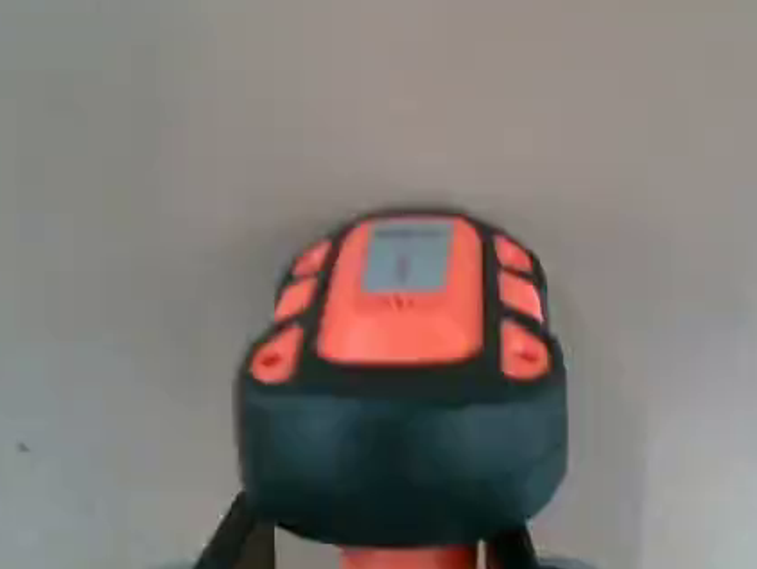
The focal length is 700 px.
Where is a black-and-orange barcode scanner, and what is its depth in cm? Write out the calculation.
Pixel: (400, 401)
Opposite edges: (241, 455), (565, 455)
Apparent size = 565 - 241 = 324 px
Real size ≈ 6.1 cm
Distance from the camera = focal length * real size / apparent size = 700 * 6.1 / 324 = 13.2 cm
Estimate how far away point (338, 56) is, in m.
0.210
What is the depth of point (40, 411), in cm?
21.6
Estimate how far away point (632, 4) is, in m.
0.205
